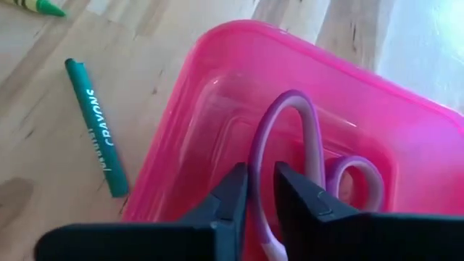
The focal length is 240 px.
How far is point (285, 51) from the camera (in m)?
0.137
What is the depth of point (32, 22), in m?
0.125
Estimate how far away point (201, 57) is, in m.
0.132
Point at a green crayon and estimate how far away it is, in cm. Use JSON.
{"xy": [96, 127], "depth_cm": 11.3}
